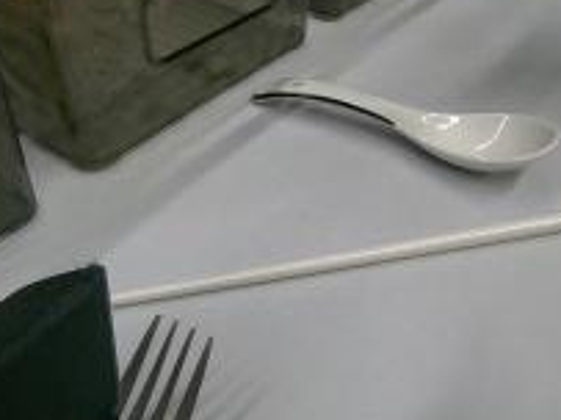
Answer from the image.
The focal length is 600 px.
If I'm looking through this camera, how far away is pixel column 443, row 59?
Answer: 324mm
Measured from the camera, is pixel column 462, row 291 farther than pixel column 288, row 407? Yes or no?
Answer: yes
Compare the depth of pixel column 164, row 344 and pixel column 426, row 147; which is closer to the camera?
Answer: pixel column 164, row 344
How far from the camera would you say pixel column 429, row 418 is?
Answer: 167mm
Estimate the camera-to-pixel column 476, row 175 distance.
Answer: 253mm
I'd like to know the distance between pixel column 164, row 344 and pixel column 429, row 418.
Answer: 81mm
